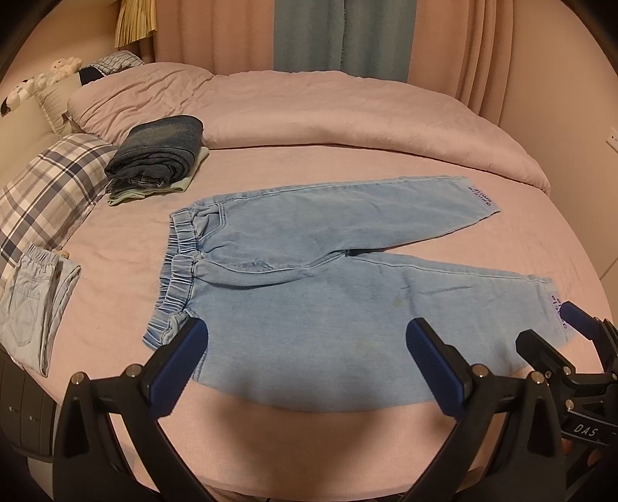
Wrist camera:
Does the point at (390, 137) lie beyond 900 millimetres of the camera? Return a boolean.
false
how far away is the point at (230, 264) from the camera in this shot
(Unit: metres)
0.298 metres
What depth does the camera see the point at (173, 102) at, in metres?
0.675 metres
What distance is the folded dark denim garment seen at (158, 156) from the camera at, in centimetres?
38.9 centimetres
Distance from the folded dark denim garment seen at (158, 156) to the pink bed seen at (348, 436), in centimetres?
55.1 centimetres
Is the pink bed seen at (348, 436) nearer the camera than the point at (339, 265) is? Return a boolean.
true
